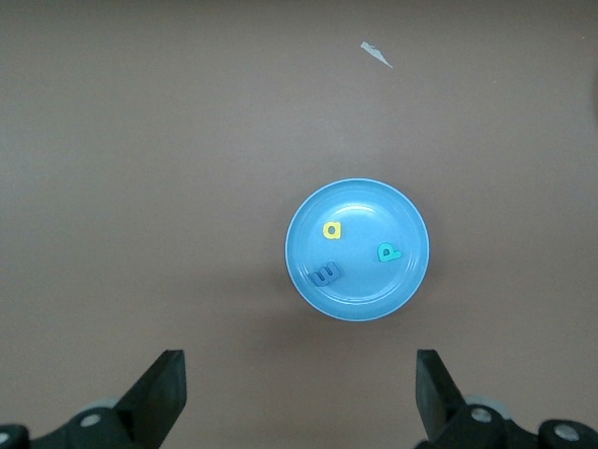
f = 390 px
**What's the horizontal offset of the blue plate seen at (x=354, y=201) from the tool tip in this view?**
4.9 centimetres right.

**how much further does the gripper need to advance to be level with the blue plate seen at (x=354, y=201)**
39.3 centimetres.

**From the wrist camera's point of view, how high or low is the blue plate seen at (x=354, y=201) relative to the gripper's aim?**
4.0 centimetres up.

